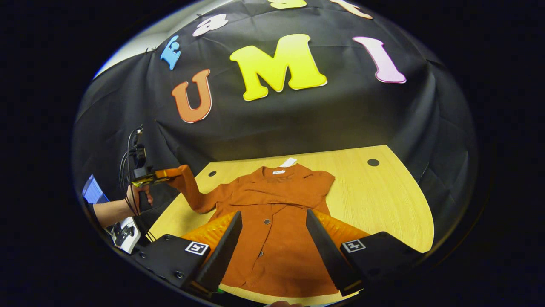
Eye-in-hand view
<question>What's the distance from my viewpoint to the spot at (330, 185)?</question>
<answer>438 mm</answer>
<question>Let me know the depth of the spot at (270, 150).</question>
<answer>718 mm</answer>
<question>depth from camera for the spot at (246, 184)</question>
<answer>566 mm</answer>
